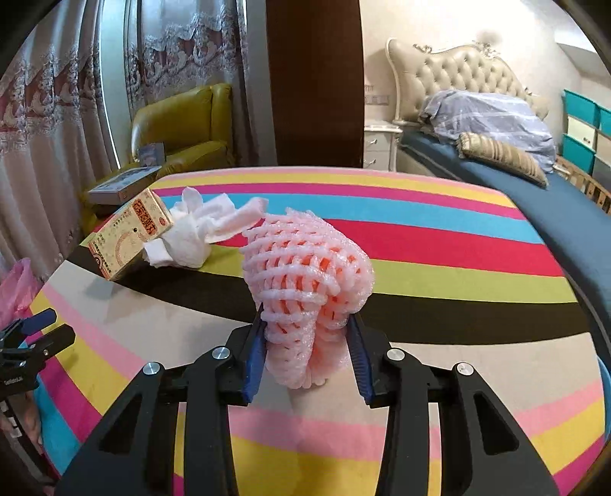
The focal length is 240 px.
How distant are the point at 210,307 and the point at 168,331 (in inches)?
1.75

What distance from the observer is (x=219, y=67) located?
1232 mm

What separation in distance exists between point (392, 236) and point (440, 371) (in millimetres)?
191

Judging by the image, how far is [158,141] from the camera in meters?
1.242

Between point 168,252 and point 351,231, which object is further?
point 351,231

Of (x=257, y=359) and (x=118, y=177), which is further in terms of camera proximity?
(x=118, y=177)

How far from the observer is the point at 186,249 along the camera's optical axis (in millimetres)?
205

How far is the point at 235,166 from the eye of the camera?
160.1 cm

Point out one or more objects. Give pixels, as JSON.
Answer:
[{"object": "pink foam fruit net", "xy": [309, 275]}, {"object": "bed", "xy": [535, 198]}, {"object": "pink plastic bag", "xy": [15, 286]}]

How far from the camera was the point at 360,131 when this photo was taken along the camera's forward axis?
2.083 feet

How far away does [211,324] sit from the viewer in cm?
17.1

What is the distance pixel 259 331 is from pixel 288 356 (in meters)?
0.020

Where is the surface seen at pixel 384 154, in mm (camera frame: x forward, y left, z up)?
(1501, -543, 687)

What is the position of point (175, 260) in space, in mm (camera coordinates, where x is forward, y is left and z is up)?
(205, 129, -8)

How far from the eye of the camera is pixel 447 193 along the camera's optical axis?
1.069ft

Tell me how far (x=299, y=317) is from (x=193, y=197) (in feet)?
0.780

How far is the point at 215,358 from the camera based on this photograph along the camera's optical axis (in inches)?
2.82

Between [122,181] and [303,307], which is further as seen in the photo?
[122,181]
